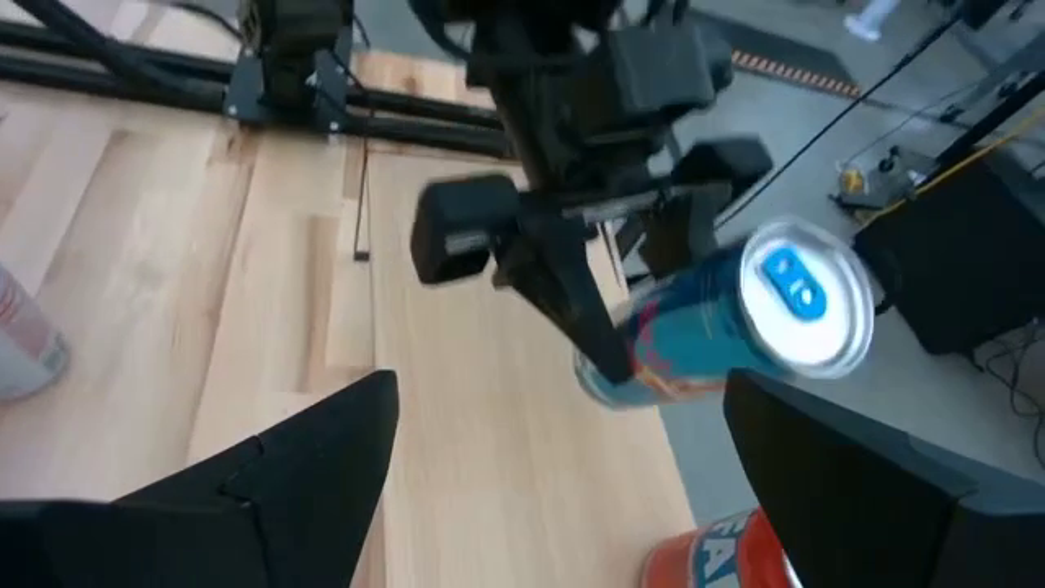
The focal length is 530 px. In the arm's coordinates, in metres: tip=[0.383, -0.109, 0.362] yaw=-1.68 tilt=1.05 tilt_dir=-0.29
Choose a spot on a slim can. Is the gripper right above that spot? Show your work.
Slim can: at (35, 351)
Going straight down, the gripper lands: below the image
Gap right in the image ≈ -0.274 m
Gap up in the image ≈ 0.149 m
Image right, in the arm's axes = (cos(yaw), sin(yaw)) = (cos(-1.68), sin(-1.68)) = (-0.109, -0.994)
Image up, in the arm's axes = (-sin(yaw), cos(yaw)) = (0.994, -0.109)
Move = gap right · image right + gap up · image up = -0.274 · (-0.109, -0.994) + 0.149 · (0.994, -0.109) = (0.178, 0.256) m
Goal = tip + move = (0.383, -0.109) + (0.178, 0.256) = (0.561, 0.147) m
Distance to move = √(0.178² + 0.256²) = 0.312 m
Lined up (within 0.02 m)? 0.312 ≥ 0.02, so no
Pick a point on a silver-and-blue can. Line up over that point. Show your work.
Silver-and-blue can: at (768, 311)
Going straight down, the gripper lands: below the image
Gap right in the image ≈ 0.076 m
Gap up in the image ≈ 0.048 m
Image right, in the arm's axes = (cos(yaw), sin(yaw)) = (cos(-1.68), sin(-1.68)) = (-0.109, -0.994)
Image up, in the arm's axes = (-sin(yaw), cos(yaw)) = (0.994, -0.109)
Move = gap right · image right + gap up · image up = 0.076 · (-0.109, -0.994) + 0.048 · (0.994, -0.109) = (0.039, -0.081) m
Goal = tip + move = (0.383, -0.109) + (0.039, -0.081) = (0.422, -0.190) m
Distance to move = √(0.039² + (-0.081)²) = 0.090 m
Lined up already (within 0.02 m)? 0.090 ≥ 0.02, so no
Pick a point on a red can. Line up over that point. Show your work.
Red can: at (724, 556)
Going straight down, the gripper lands: below the image
Gap right in the image ≈ 0.133 m
Gap up in the image ≈ 0.006 m
Image right, in the arm's axes = (cos(yaw), sin(yaw)) = (cos(-1.68), sin(-1.68)) = (-0.109, -0.994)
Image up, in the arm's axes = (-sin(yaw), cos(yaw)) = (0.994, -0.109)
Move = gap right · image right + gap up · image up = 0.133 · (-0.109, -0.994) + 0.006 · (0.994, -0.109) = (-0.009, -0.133) m
Goal = tip + move = (0.383, -0.109) + (-0.009, -0.133) = (0.374, -0.242) m
Distance to move = √((-0.009)² + (-0.133)²) = 0.133 m
Lined up already (within 0.02 m)? 0.133 ≥ 0.02, so no
